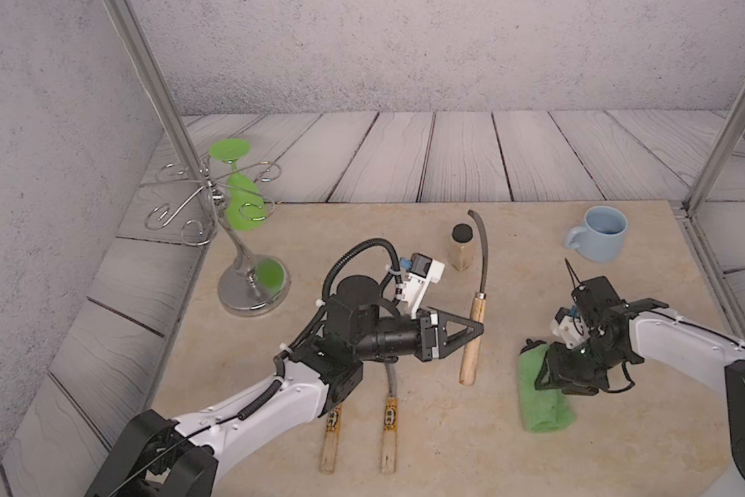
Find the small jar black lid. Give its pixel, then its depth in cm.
(460, 239), 105.1 cm
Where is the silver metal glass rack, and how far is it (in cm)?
(250, 284), 107.0 cm
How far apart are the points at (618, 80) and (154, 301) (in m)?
1.044
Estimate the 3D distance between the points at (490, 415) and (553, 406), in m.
0.117
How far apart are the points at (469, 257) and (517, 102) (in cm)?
34.5
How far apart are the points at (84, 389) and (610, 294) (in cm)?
84.2
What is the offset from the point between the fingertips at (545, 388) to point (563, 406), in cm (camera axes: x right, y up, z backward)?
2.5, -2.6, 2.1
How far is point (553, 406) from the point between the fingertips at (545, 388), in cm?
5.6
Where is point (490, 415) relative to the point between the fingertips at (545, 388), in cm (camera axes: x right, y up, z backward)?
-9.8, -4.7, 0.1
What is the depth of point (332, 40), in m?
0.963
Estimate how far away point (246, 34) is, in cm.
95.2
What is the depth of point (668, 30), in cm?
94.7
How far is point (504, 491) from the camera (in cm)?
82.7
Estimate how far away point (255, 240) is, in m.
1.180
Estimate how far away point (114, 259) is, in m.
0.884
